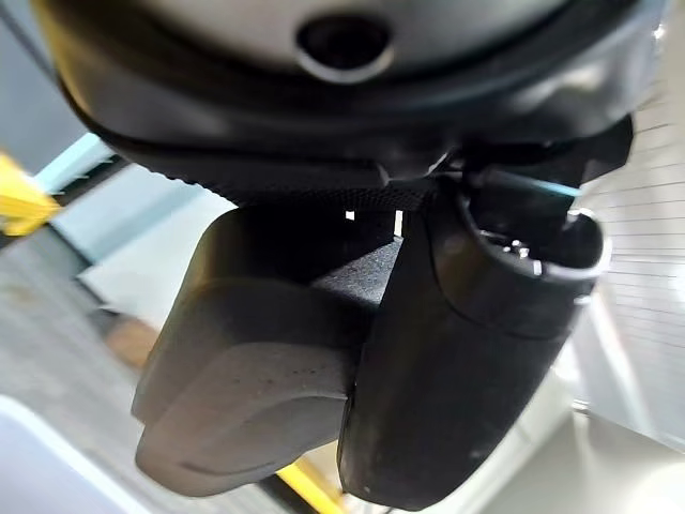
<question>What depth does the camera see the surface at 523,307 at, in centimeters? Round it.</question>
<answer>It's about 7 centimeters away.</answer>
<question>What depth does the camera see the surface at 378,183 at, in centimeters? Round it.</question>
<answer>It's about 6 centimeters away.</answer>
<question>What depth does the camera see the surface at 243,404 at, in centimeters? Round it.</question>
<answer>It's about 11 centimeters away.</answer>
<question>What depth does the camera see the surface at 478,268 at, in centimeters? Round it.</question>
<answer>It's about 6 centimeters away.</answer>
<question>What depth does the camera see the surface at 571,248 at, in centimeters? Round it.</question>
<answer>It's about 7 centimeters away.</answer>
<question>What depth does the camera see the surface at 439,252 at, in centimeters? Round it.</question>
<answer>It's about 7 centimeters away.</answer>
